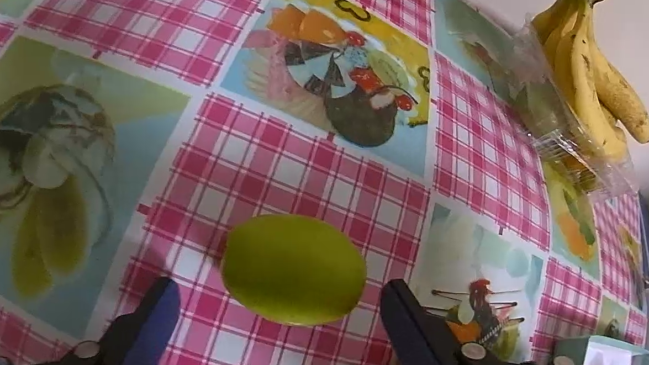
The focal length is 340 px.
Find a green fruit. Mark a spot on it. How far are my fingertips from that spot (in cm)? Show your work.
Where the fingertips would meet: at (277, 278), depth ≈ 13.1 cm
Green fruit: at (292, 269), depth ≈ 10.3 cm
Forward = object depth − fingertip depth = 10.3 − 13.1 = -2.8 cm
Right of the fingertips ≈ 0.5 cm
Down from the fingertips ≈ -1.1 cm
Distance = √(forward² + right² + down²) = √((-2.8)² + 0.5² + (-1.1)²) = 3.0 cm
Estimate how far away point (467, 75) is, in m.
0.221
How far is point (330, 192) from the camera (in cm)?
15.1
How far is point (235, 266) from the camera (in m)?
0.106
